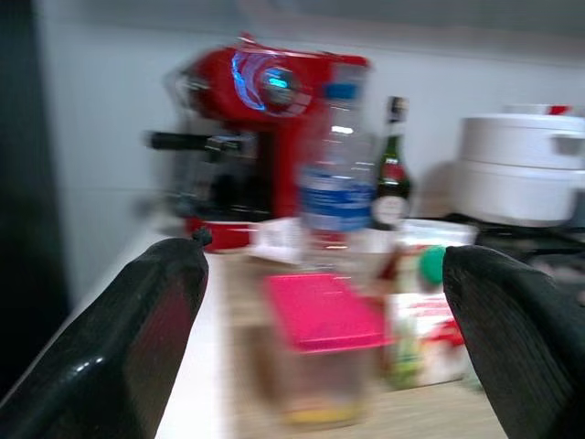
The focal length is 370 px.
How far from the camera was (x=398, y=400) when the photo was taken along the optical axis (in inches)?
9.98

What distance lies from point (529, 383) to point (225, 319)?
0.299 meters

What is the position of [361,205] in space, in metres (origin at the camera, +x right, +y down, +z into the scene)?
(0.053, -0.012, 0.297)

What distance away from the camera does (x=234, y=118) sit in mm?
480

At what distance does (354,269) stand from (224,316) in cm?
13.2

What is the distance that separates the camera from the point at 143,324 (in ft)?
0.203

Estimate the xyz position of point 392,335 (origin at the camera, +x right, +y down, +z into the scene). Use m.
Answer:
(0.070, 0.082, 0.267)

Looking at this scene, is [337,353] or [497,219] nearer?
[337,353]

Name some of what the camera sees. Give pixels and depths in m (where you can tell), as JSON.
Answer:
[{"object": "clear plastic bottle", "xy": [336, 173]}, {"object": "glossy red machine", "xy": [246, 136], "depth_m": 0.528}, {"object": "clear plastic box", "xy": [315, 361]}]

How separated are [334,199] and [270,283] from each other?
0.081 meters

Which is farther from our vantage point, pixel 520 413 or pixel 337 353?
pixel 337 353

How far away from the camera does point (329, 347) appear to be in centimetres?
21.0

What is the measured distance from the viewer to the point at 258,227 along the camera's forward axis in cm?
50.9

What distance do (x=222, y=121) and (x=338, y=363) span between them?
1.229 feet

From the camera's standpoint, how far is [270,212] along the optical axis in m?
0.521

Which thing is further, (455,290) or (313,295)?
(313,295)

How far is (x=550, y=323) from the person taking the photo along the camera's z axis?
6.1cm

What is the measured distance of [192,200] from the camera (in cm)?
53.0
